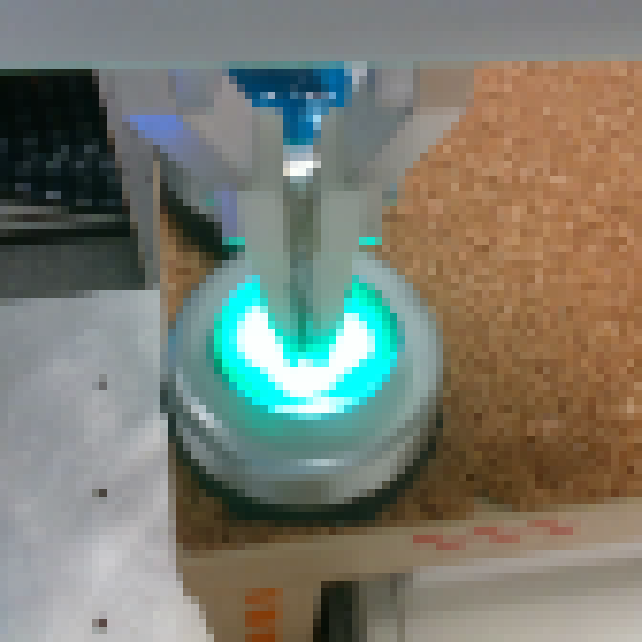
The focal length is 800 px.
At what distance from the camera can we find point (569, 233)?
0.251m

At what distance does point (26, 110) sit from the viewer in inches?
63.98

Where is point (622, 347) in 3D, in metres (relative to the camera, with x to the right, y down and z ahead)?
(0.083, 0.007, 0.229)

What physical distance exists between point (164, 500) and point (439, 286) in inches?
17.75

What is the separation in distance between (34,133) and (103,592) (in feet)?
4.016

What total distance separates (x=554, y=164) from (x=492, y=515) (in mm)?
124

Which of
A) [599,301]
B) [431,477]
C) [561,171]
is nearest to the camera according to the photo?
[431,477]

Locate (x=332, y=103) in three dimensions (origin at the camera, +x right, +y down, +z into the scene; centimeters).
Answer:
(0.1, -5.9, 21.7)

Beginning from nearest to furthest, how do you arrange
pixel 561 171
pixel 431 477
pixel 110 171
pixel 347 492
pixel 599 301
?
pixel 347 492
pixel 431 477
pixel 599 301
pixel 561 171
pixel 110 171

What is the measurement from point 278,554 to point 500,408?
7.0 centimetres

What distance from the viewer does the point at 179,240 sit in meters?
0.243

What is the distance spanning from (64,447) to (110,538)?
88 mm

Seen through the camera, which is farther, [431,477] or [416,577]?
[416,577]

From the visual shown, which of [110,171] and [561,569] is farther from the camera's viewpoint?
[110,171]

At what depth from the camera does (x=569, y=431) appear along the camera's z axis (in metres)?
0.215

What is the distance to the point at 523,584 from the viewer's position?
299 mm

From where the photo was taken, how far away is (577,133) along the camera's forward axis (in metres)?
0.275

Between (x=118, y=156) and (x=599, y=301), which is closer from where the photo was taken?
(x=599, y=301)

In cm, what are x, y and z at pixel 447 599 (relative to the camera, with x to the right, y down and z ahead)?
(4.3, 10.2, 29.5)

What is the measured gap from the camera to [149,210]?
127.8 centimetres

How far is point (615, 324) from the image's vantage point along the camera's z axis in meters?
0.233

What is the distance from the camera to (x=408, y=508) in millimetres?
202

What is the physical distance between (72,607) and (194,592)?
0.418 meters
